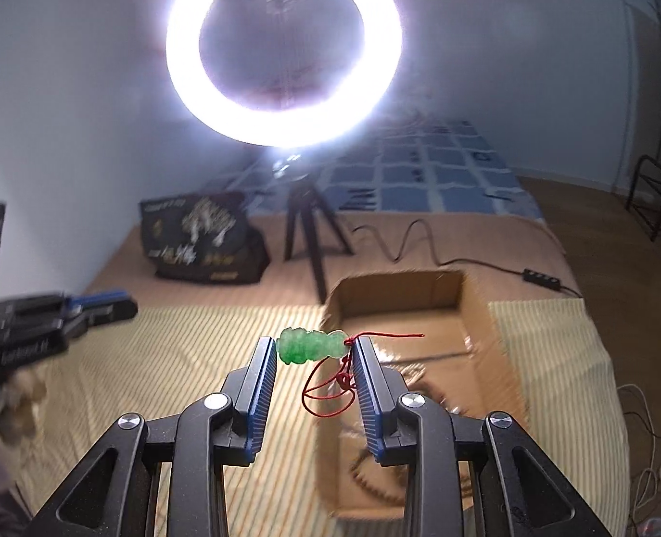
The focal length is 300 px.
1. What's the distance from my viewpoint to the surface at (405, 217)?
The camera is separated from the surface at (405, 217) by 56.6 centimetres.
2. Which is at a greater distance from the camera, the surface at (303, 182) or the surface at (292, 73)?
Of the surface at (303, 182) and the surface at (292, 73), the more distant from the viewpoint is the surface at (303, 182).
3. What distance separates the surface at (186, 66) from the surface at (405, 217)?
The surface at (405, 217) lies at a distance from the surface at (186, 66) of about 46.1 centimetres.
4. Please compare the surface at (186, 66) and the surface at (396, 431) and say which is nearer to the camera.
Comparing the surface at (186, 66) and the surface at (396, 431), the smaller distance from the camera belongs to the surface at (396, 431).
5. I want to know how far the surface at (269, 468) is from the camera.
In camera coordinates, the surface at (269, 468) has a depth of 24.0 centimetres.
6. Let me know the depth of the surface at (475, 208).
The surface at (475, 208) sits 58.3 centimetres from the camera.
